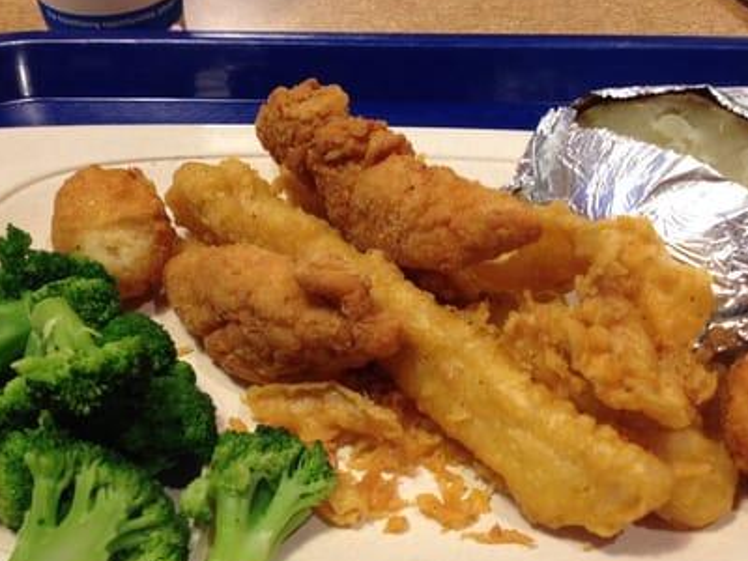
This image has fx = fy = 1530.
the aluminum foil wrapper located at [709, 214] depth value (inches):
16.0
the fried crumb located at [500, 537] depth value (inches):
15.3
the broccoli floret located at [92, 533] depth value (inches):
14.4
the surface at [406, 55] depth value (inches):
21.4
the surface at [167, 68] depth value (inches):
21.2
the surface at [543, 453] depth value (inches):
15.1
